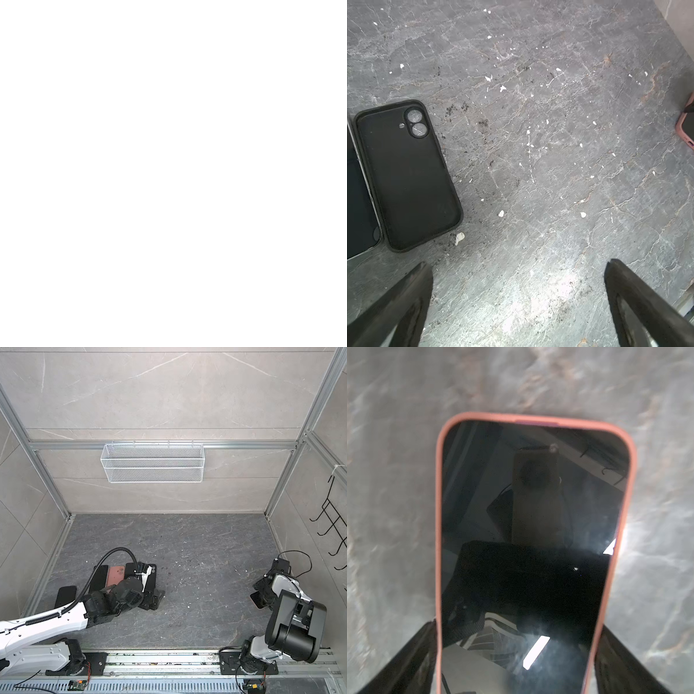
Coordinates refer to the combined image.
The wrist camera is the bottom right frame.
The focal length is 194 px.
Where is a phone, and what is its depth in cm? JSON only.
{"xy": [530, 527], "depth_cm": 8.7}
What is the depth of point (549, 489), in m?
0.083
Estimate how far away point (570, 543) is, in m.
0.086
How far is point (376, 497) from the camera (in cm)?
9.3
